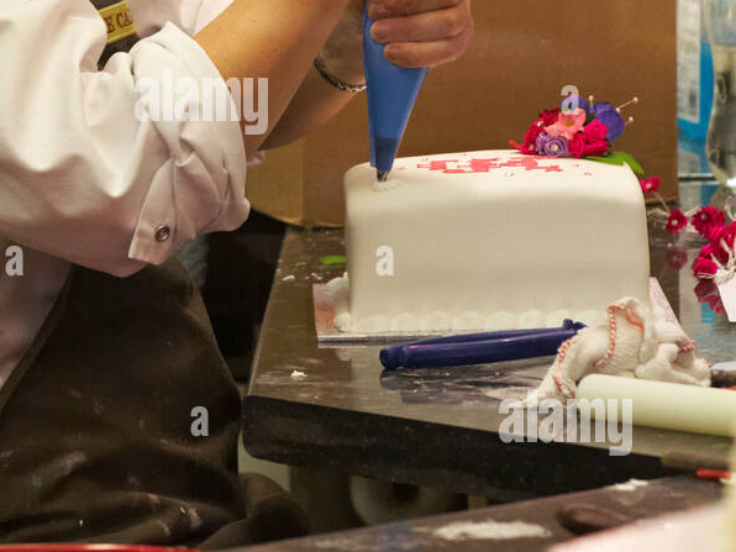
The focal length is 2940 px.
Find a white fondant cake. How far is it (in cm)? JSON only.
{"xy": [488, 243], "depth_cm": 184.4}
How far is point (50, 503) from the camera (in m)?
1.800
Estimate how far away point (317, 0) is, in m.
1.772
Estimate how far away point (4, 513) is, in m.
1.792
